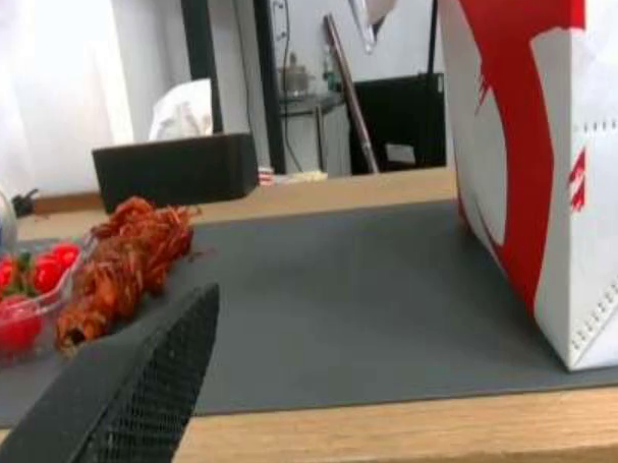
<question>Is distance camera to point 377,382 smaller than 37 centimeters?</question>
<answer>yes</answer>
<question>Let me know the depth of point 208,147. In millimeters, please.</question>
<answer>~805 millimeters</answer>
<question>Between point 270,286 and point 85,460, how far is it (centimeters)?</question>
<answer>~36.1 centimeters</answer>
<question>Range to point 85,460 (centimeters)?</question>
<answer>~7.5 centimeters</answer>
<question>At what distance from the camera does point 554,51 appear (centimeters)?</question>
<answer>~23.0 centimeters</answer>
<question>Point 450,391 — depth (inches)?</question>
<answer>~9.8 inches</answer>
